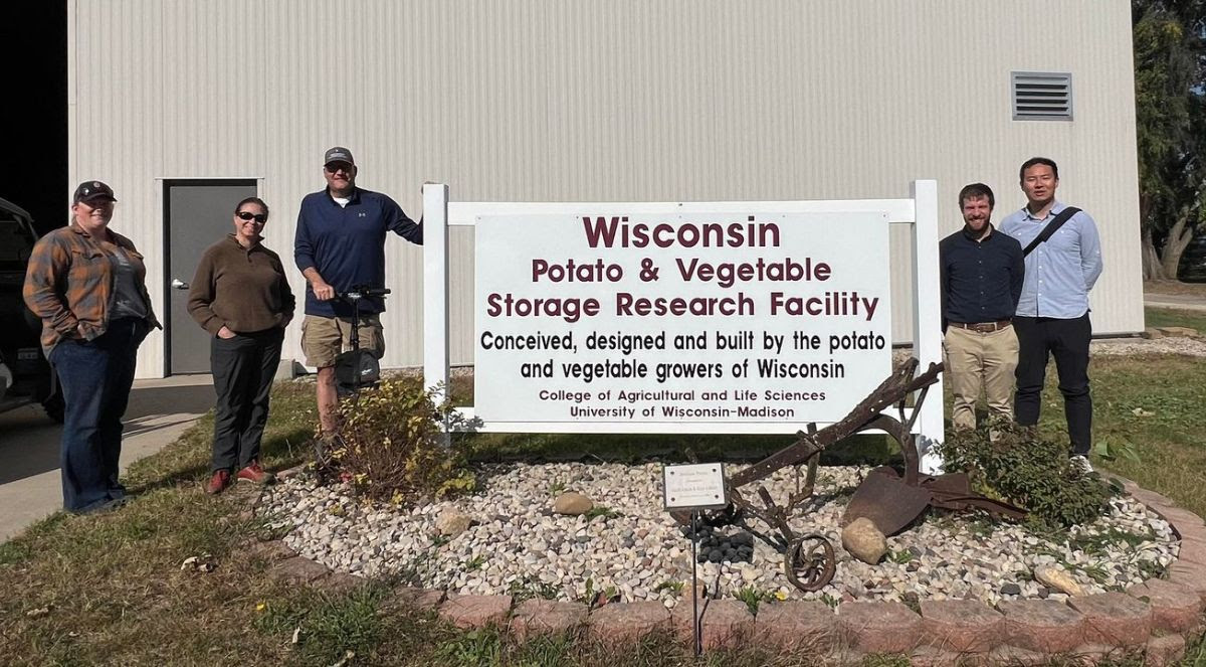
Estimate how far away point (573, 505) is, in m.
3.61
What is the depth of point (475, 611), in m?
2.63
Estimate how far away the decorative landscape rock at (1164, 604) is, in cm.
263.1
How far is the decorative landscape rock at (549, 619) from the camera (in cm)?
257.0
